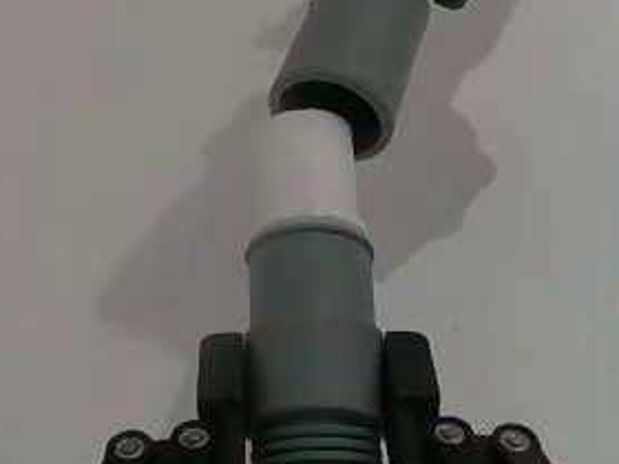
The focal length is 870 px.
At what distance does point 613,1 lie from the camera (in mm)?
310

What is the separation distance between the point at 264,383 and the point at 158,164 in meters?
0.15

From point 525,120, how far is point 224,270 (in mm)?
108

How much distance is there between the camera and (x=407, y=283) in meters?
0.24

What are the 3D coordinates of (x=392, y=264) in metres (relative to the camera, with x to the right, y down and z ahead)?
(0.023, 0.009, 0.249)

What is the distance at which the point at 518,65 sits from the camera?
0.29 m

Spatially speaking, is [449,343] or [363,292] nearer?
[363,292]

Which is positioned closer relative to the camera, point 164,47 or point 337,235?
point 337,235

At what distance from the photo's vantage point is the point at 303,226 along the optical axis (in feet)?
0.51

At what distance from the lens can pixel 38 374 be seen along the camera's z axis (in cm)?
22.9

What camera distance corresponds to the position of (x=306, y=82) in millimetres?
173

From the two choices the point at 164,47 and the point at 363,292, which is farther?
the point at 164,47

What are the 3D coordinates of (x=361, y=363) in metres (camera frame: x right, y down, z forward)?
(0.009, 0.022, 0.147)

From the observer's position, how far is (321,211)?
6.20 inches

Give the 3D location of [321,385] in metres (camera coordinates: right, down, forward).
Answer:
(0.002, 0.025, 0.142)

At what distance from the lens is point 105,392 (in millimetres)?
226

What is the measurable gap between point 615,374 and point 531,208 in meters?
0.06

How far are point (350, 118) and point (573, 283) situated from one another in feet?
0.34

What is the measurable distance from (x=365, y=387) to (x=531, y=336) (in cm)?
10.4

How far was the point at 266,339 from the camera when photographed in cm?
14.9

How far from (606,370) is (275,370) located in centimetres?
12.0
